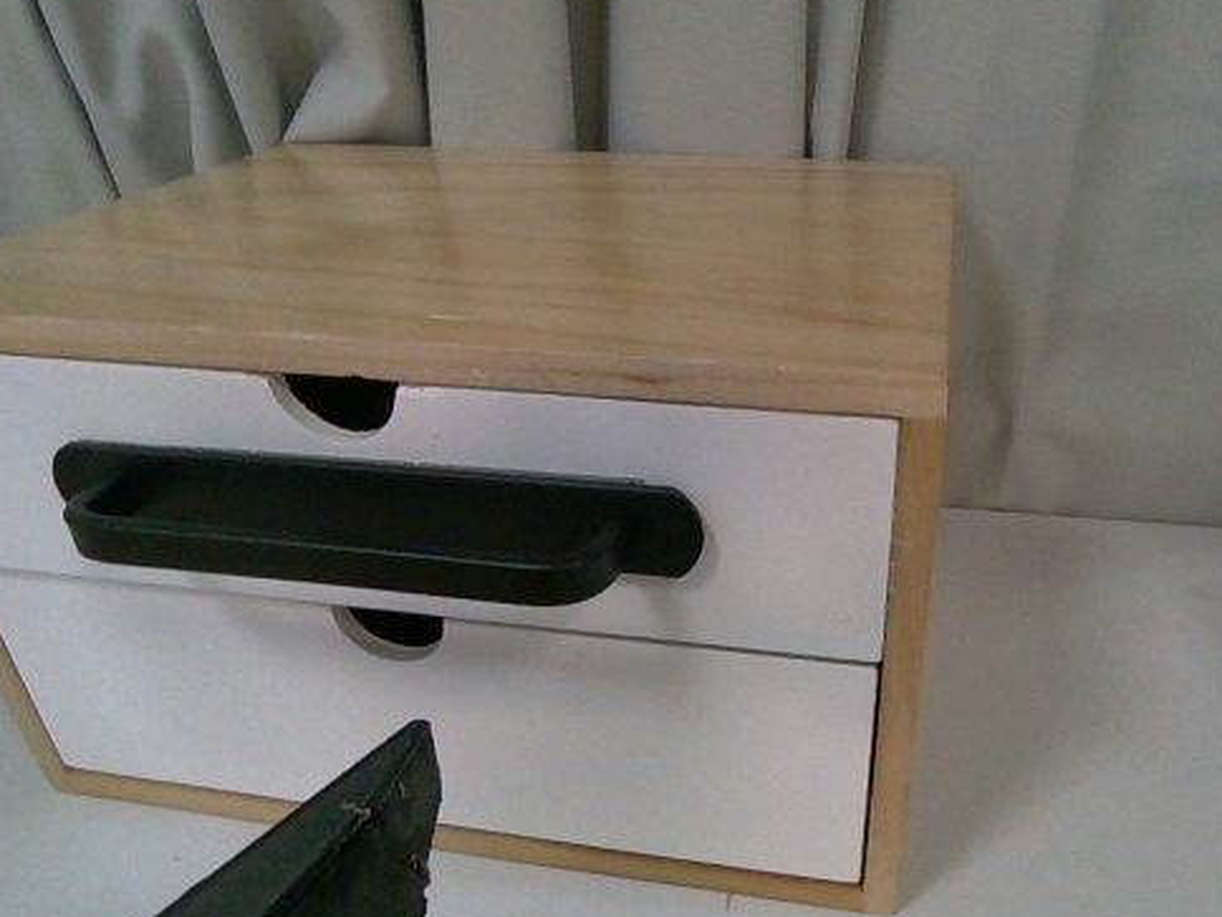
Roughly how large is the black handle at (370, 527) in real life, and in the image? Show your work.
Real size ≈ 18.6 cm
Opposite edges: (66, 504), (700, 552)
Size in pixels = √((700 − 66)² + (552 − 504)²) = 636 px
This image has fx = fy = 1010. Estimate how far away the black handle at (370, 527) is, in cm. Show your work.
Distance = focal length × real size / size in pixels = 1010 × 18.6 / 636 = 29.5 cm
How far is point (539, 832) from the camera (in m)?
0.371
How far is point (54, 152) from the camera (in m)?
0.559
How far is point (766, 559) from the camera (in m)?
0.285
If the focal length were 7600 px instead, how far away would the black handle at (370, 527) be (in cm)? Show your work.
Distance = focal length × real size / size in pixels = 7600 × 18.6 / 636 = 222.3 cm
